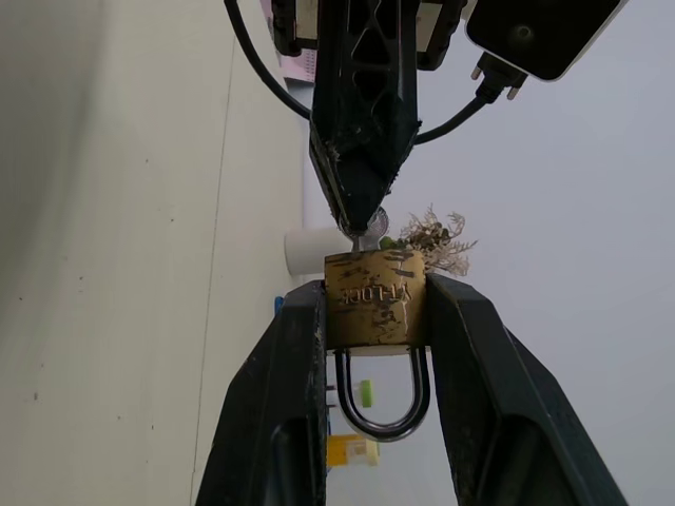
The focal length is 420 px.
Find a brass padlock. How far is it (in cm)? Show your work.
Pixel: (375, 292)
Endpoints: (327, 302), (424, 302)
Size in pixels = 424 - 327 = 97 px
Real size ≈ 2.2 cm
Depth = focal length * real size / size in pixels = 420 * 2.2 / 97 = 9.5 cm
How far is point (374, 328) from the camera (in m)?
0.090
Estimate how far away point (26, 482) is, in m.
0.162
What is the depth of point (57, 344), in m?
0.185
